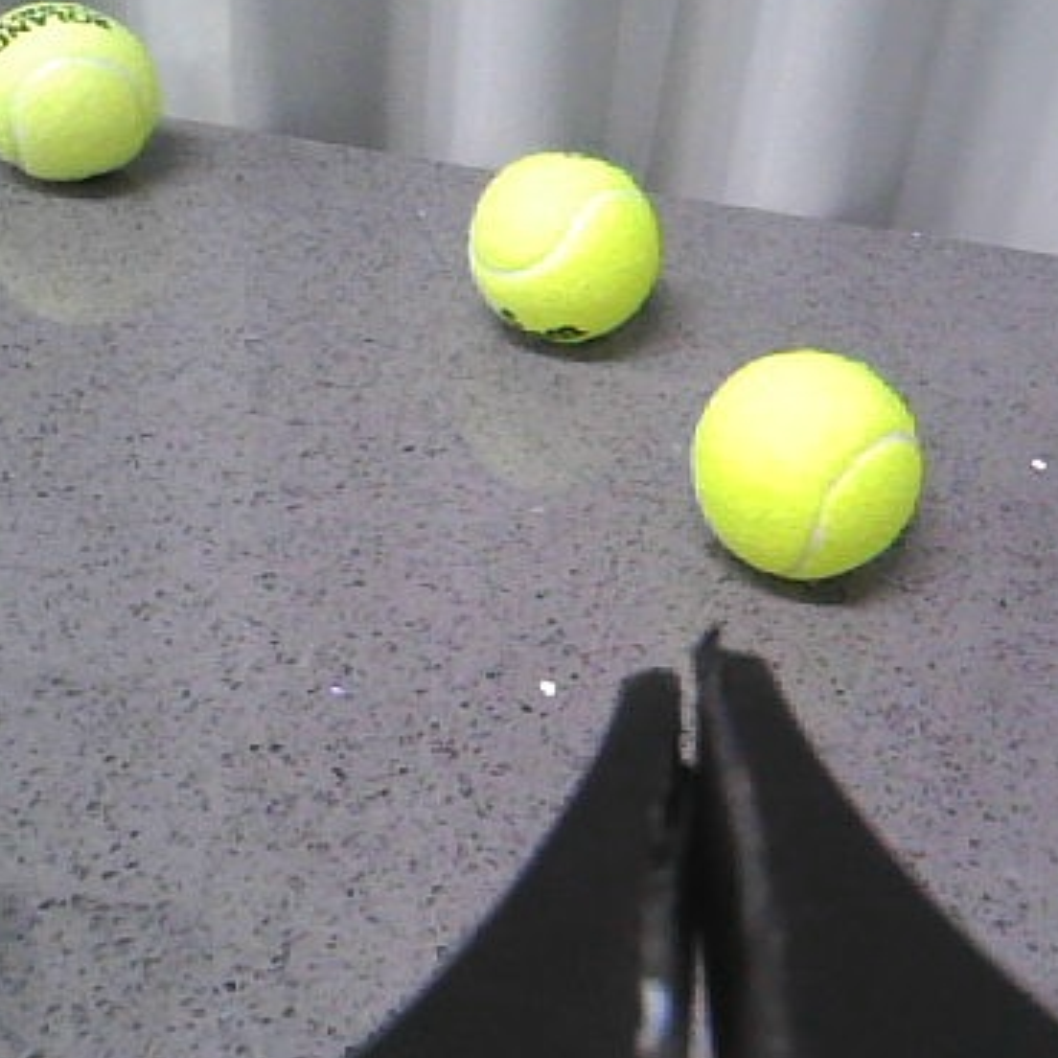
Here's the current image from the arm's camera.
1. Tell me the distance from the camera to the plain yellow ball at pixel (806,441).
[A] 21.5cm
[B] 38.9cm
B
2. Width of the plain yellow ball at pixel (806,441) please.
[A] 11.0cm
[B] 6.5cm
B
